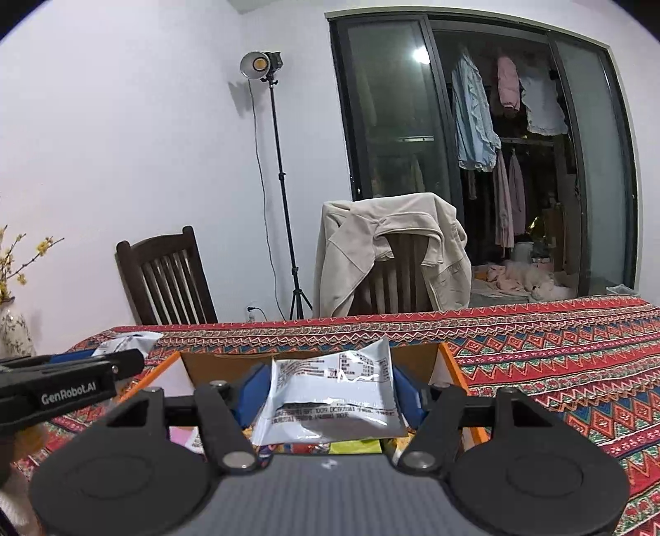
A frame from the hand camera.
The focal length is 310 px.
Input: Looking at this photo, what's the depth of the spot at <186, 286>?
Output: Approximately 1047 mm.
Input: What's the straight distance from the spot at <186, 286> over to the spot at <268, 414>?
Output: Approximately 1064 mm.
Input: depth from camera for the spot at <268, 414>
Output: Approximately 118 mm.
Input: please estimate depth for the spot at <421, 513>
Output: Approximately 40 mm.
